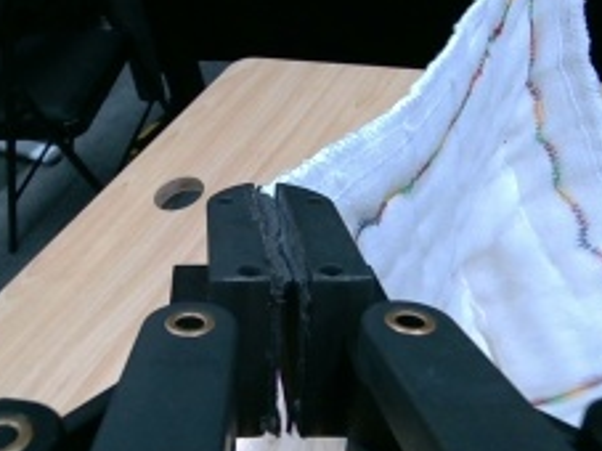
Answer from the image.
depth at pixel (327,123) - 59.2 cm
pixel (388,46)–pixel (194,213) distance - 69.1 cm
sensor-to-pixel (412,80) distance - 62.5 cm
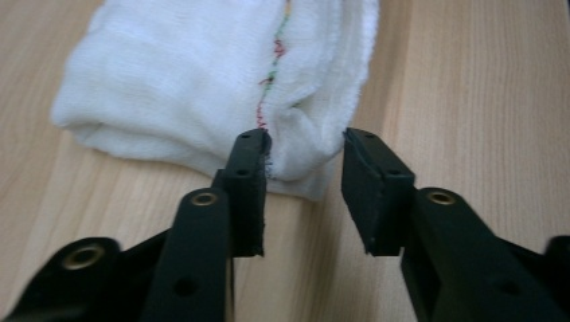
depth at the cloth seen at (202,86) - 10.7 cm
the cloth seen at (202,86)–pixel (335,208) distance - 7.4 cm
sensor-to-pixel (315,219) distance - 12.7 cm
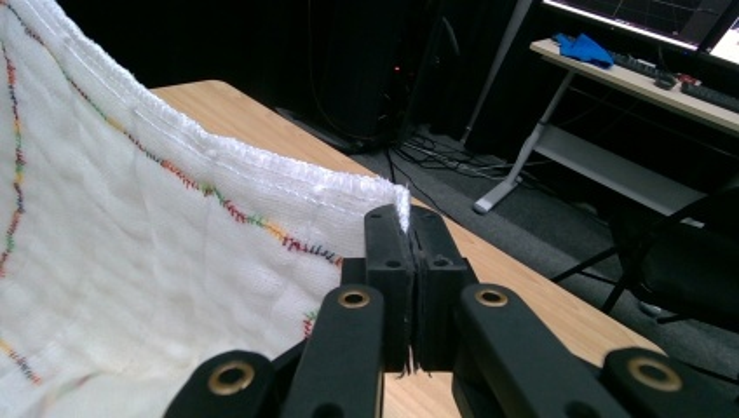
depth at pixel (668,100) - 116.8 cm
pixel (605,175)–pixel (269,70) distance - 158.0 cm
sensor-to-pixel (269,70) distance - 165.3 cm
